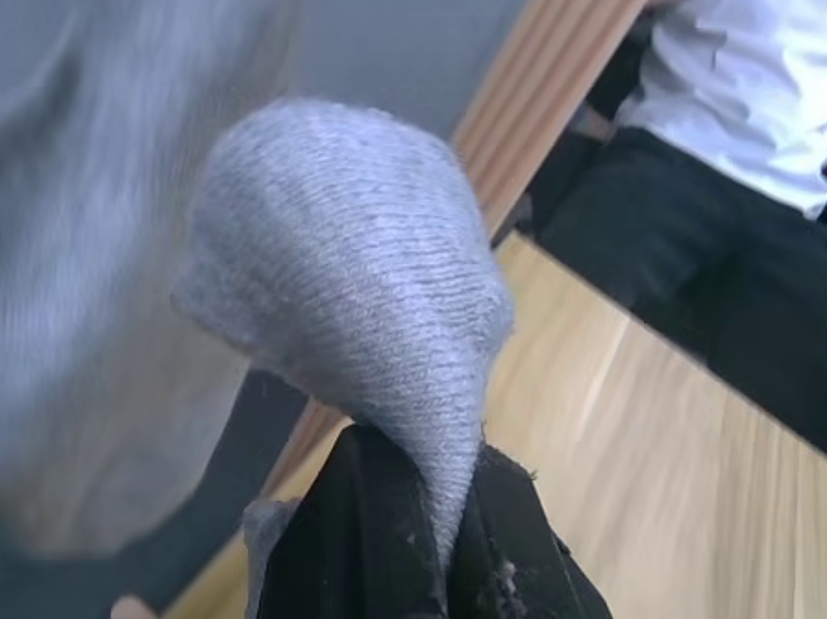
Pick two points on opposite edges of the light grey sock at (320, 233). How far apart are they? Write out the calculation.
Actual span ≈ 3.9 cm
Edges: (223, 137), (483, 394)
Span in the image = √((483 − 223)² + (394 − 137)²) = 366 px
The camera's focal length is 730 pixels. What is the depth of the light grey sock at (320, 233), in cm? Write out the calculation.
Depth = focal length × actual span ÷ span in the image = 730 × 3.9 ÷ 366 = 7.8 cm
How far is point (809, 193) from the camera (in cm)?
101.7
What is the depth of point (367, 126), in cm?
8.0
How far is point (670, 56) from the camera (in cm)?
100.9
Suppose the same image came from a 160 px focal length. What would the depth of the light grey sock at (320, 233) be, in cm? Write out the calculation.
Depth = focal length × actual span ÷ span in the image = 160 × 3.9 ÷ 366 = 1.7 cm
